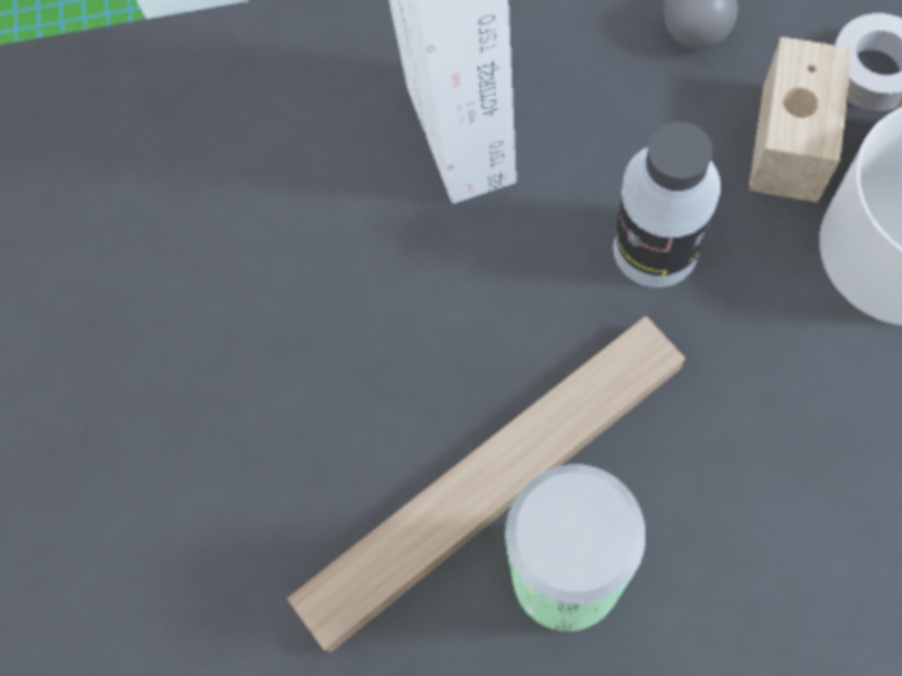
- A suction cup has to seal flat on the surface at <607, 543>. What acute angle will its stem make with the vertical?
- Approx. 0 degrees.
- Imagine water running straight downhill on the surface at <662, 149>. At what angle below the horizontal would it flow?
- Approx. 0 degrees.
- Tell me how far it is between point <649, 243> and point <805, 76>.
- Approx. 5 in.
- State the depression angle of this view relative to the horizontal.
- Approx. 69 degrees.
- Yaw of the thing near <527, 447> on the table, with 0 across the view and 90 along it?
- Approx. 38 degrees.
